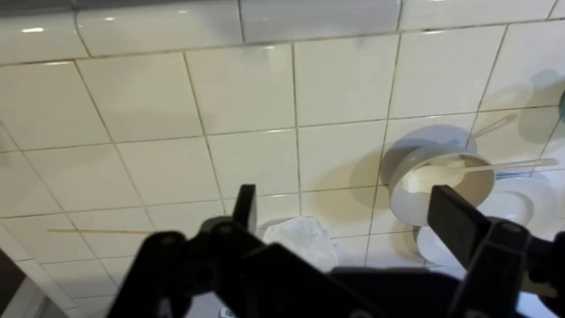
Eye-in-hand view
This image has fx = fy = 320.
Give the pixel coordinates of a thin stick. x=101, y=231
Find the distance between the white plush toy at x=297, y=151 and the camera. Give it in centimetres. Not found.
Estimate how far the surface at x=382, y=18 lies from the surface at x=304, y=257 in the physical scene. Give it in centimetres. ~37.7 centimetres.
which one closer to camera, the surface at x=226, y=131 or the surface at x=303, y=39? The surface at x=303, y=39.
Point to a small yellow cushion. Can't see any small yellow cushion.
